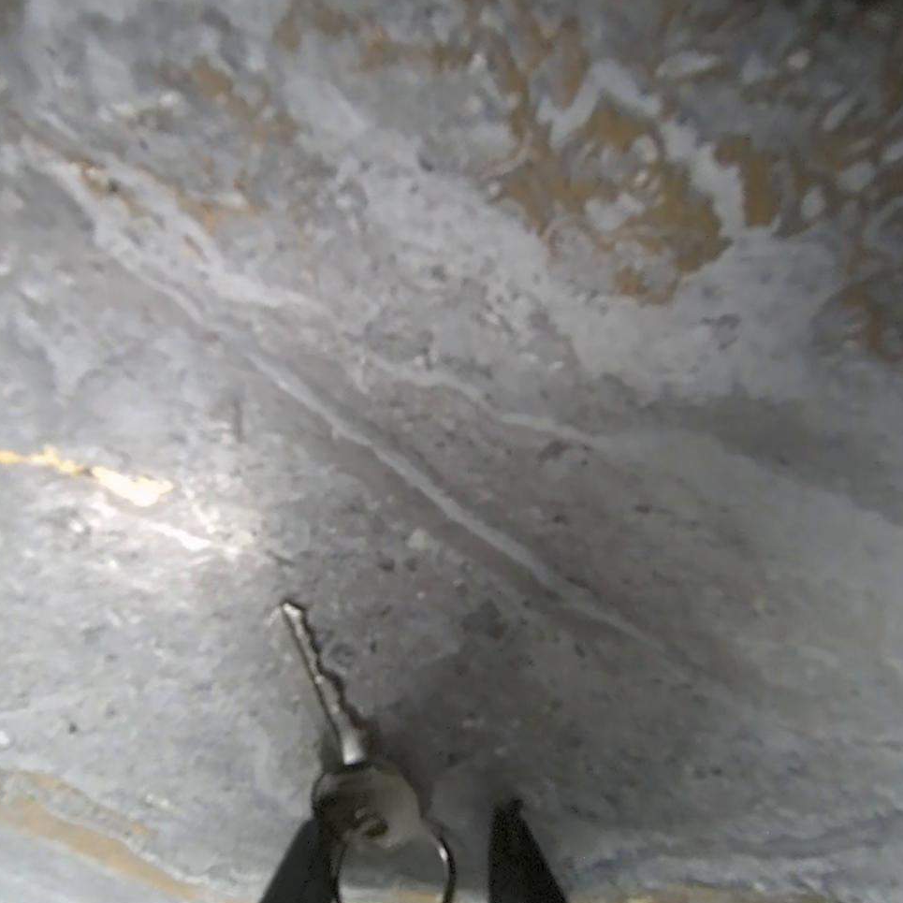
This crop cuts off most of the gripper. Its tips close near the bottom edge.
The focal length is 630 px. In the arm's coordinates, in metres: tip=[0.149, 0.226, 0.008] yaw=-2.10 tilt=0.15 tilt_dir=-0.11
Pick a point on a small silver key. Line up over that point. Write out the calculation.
Small silver key: at (322, 679)
Spot straight below the gripper: (405, 844)
Gap right in the picture: about -0.011 m
Gap up in the picture: about 0.027 m
Picture right, in the arm's axes = (cos(yaw), sin(yaw)) = (cos(-2.10), sin(-2.10)) = (-0.505, -0.863)
Picture up, in the arm's axes = (-sin(yaw), cos(yaw)) = (0.863, -0.505)
Move = gap right * picture right + gap up * picture up = -0.011 * (-0.505, -0.863) + 0.027 * (0.863, -0.505) = (0.029, -0.004) m
Goal = tip + move = (0.149, 0.226) + (0.029, -0.004) = (0.178, 0.222) m
Length of the move = sqrt(0.029^2 + (-0.004)^2) = 0.029 m
Already lined up (within 0.02 m)? 0.029 >= 0.02, so no
